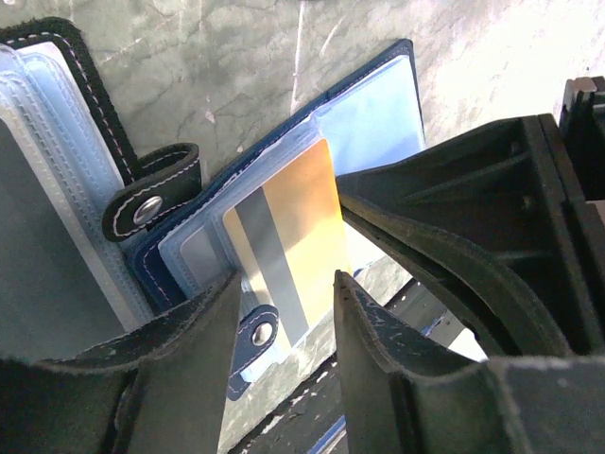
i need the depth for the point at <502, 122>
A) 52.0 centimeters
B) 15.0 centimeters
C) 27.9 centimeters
B
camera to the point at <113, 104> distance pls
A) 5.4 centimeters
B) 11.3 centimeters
B
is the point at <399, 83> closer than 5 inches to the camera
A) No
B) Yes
A
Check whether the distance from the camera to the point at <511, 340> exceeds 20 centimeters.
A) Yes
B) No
B
